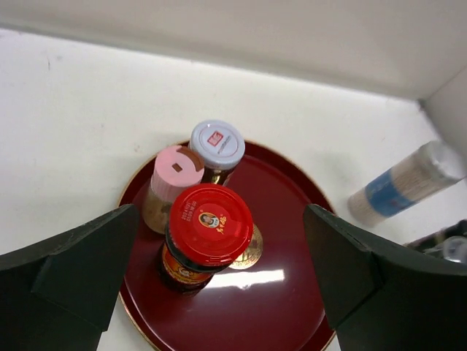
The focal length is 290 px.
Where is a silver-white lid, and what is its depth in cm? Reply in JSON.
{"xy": [216, 140], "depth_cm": 31.0}
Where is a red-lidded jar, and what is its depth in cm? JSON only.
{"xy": [209, 228], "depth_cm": 21.2}
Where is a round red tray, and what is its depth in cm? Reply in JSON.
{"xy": [263, 306], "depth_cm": 33.0}
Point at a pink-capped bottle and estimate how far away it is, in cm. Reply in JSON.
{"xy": [179, 166], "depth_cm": 26.5}
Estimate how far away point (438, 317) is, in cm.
5.7
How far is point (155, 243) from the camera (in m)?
0.330
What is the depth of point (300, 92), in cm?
57.5
